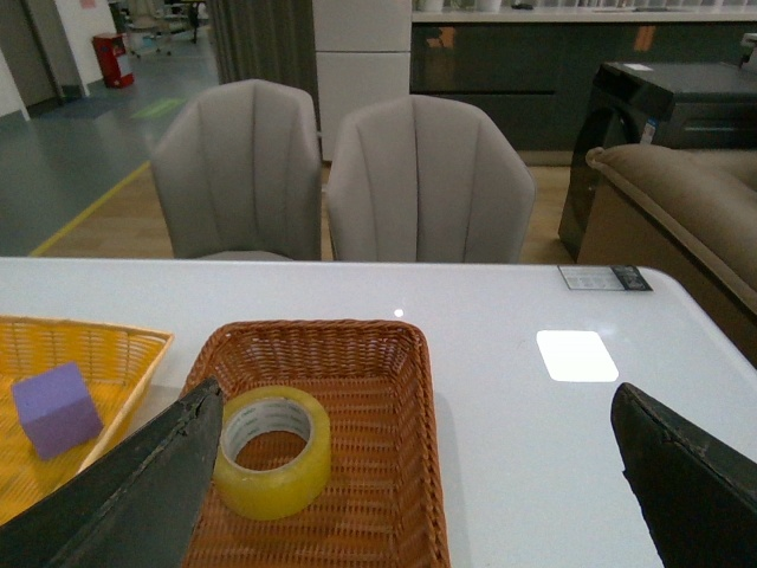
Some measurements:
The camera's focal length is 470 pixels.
<question>Sideways, where's the brown basket at (426, 473) compared to the fingertips (inches)? Leave out the unit. Use signs: + is right.</question>
<answer>1.2</answer>
<question>By how much should the gripper move forward to bring its tips level with the brown basket at (426, 473) (inches)? Leave out the unit.</question>
<answer>7.2</answer>
<question>tool tip to the tape at (272, 453), distance please
Report lengths in inches. Leave out the unit.</question>
<answer>15.9</answer>
<question>How much up or down, in tool terms, separates the jaws' aim from the brown basket at (426, 473) (inches)? Leave out the unit. Positive means down.</question>
<answer>10.0</answer>
